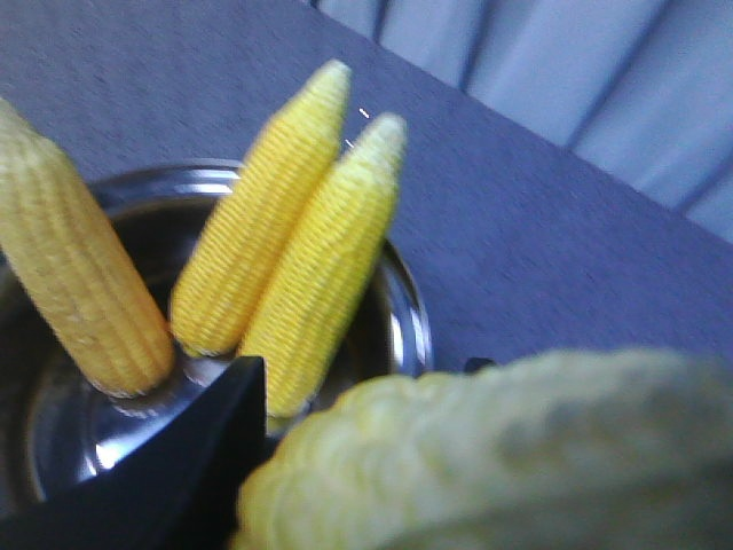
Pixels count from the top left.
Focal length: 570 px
Roughly how far is point (302, 38) from point (684, 130) in the actual scene?
About 15.7in, straight-line.
Roughly how far is point (321, 115) from point (289, 456) in the actual scene?
About 9.2in, straight-line.
Roughly how far is point (150, 177) from point (174, 383) in the actual scene?
About 4.9in, straight-line.
